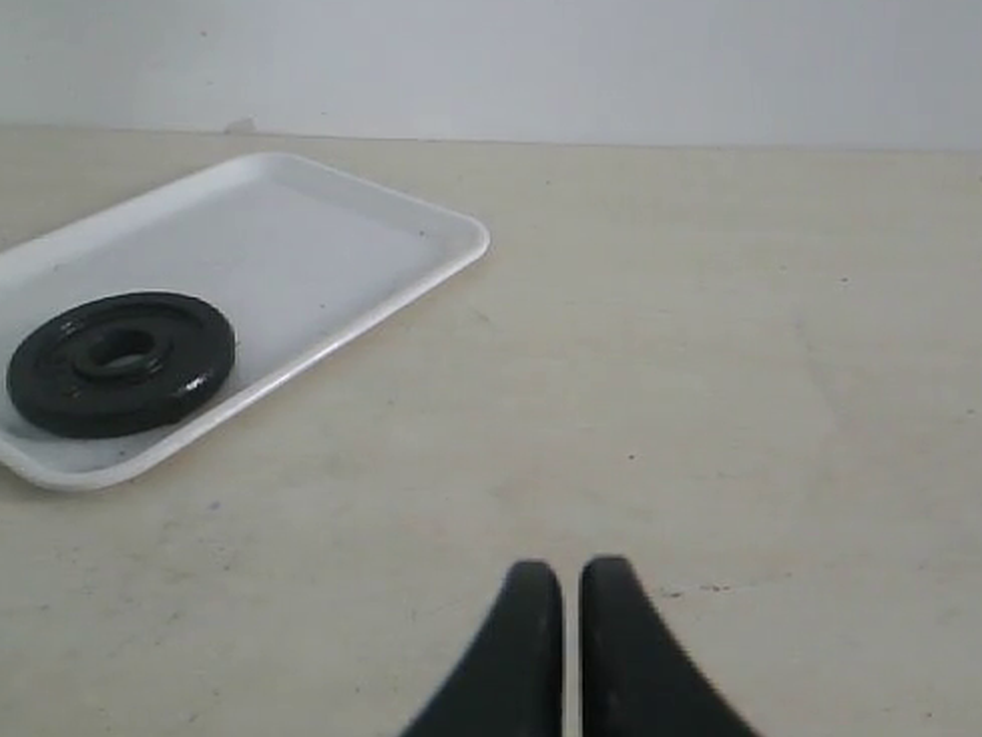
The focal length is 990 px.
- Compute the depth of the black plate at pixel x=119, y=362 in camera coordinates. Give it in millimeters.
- approximately 448 mm
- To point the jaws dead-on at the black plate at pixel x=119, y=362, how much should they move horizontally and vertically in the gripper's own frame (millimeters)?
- left by 200 mm, down by 85 mm
